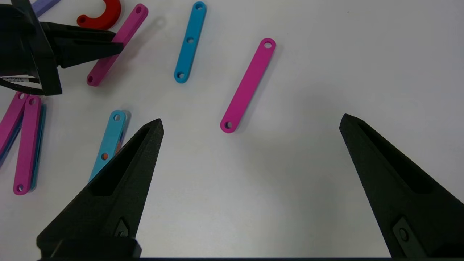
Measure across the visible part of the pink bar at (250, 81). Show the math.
Real size ≈ 13.0 cm
Endpoints: (225, 132), (271, 39)
Size in the image = √((271 − 225)² + (132 − 39)²) = 104 px
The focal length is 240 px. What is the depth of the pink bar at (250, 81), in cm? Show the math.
Distance = focal length × real size / size in the image = 240 × 13.0 / 104 = 30.0 cm
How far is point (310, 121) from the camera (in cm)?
27.9
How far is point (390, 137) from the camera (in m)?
0.266
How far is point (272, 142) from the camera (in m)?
0.279
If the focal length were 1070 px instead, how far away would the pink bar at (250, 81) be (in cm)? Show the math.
Distance = focal length × real size / size in the image = 1070 × 13.0 / 104 = 133.8 cm
